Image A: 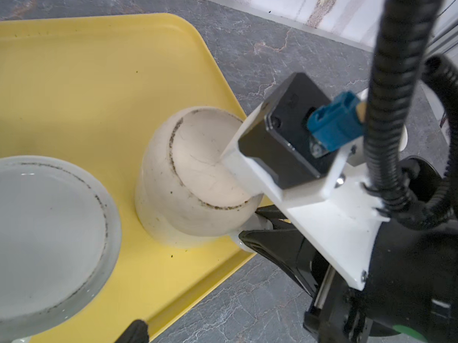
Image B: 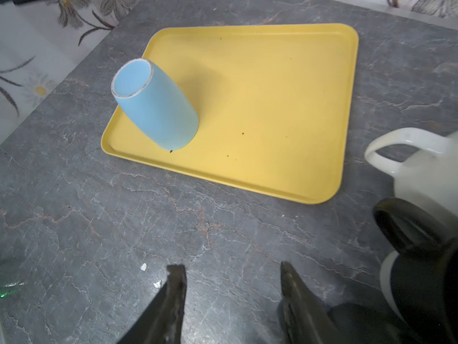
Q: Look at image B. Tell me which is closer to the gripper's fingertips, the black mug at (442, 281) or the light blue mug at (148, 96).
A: the black mug
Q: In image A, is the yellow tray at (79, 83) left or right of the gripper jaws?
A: left
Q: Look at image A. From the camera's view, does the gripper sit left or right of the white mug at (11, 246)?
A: right
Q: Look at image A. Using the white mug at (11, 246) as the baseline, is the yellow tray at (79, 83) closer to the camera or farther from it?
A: farther
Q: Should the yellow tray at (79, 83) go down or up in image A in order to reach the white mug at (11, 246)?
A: down
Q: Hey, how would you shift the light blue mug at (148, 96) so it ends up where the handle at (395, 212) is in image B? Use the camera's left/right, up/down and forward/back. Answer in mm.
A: 222 mm to the right; 110 mm down; 81 mm back
